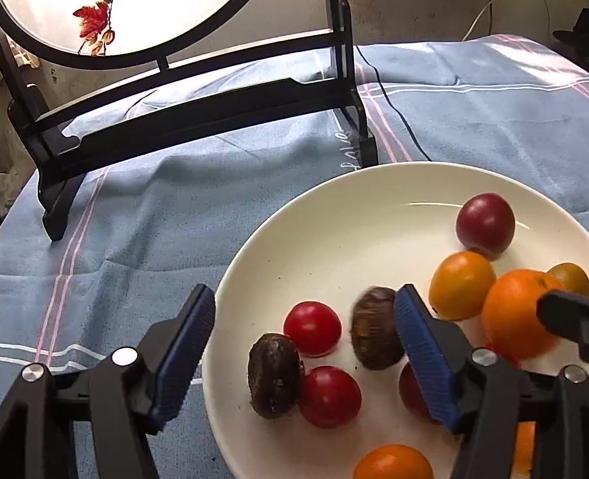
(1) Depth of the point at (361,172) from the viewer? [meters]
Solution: Around 0.235 meters.
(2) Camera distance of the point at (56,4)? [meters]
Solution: Around 0.184 meters.
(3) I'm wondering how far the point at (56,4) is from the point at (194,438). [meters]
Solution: Around 0.352 meters.
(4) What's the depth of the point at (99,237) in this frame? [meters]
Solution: Around 0.278 meters.
